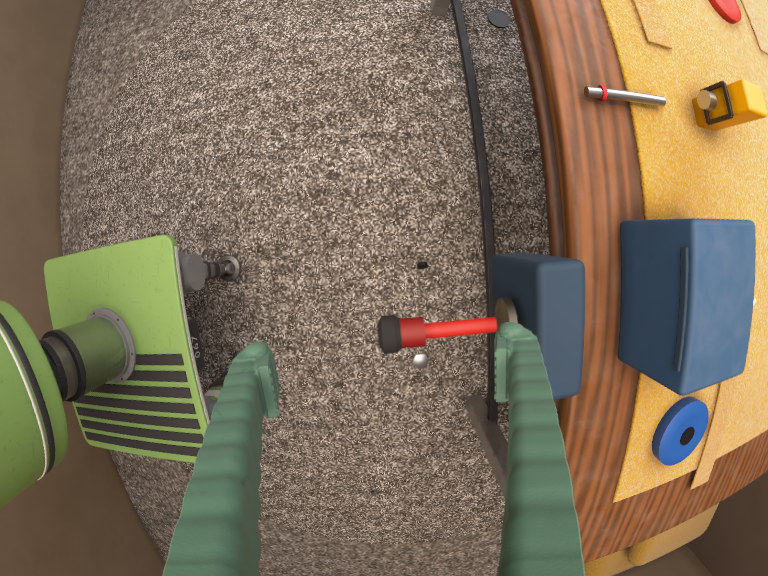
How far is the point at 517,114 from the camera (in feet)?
3.702

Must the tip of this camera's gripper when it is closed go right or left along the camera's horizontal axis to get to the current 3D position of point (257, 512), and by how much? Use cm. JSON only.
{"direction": "left", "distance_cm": 4.4}

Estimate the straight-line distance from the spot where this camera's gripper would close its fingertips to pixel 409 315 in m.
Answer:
1.009

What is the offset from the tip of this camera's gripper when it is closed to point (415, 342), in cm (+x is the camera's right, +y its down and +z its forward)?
(3.0, 0.3, 11.1)

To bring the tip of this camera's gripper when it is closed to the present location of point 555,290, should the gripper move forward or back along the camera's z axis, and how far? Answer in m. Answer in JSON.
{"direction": "forward", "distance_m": 0.052}

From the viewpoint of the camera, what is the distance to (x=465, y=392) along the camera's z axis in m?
1.270

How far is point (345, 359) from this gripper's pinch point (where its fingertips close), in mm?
1059

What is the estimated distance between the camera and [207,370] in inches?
50.24

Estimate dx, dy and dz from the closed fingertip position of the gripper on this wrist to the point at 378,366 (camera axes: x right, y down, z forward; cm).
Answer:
(-2.0, 23.1, 103.1)

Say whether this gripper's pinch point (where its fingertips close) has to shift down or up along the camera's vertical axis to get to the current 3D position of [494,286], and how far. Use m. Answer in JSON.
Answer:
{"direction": "up", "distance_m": 0.050}

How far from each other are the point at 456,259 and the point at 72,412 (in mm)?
1838

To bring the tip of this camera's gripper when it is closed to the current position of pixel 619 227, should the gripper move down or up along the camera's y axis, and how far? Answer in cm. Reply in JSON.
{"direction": "up", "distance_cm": 13.2}

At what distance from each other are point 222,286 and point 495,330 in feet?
3.711

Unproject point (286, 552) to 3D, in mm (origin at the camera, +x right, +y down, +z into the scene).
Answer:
(-486, 1318, 1410)

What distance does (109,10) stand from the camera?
1047 millimetres

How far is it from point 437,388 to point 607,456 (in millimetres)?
825

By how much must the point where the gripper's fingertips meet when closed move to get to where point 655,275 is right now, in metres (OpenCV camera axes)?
(0.324, -0.063, 0.117)

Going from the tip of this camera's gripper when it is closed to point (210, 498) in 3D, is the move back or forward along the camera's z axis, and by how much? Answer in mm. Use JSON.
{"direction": "back", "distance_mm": 149}

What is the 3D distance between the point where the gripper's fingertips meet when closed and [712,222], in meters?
0.375

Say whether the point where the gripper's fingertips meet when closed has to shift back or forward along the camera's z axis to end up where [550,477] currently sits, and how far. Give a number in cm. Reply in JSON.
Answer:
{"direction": "back", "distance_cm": 15.0}
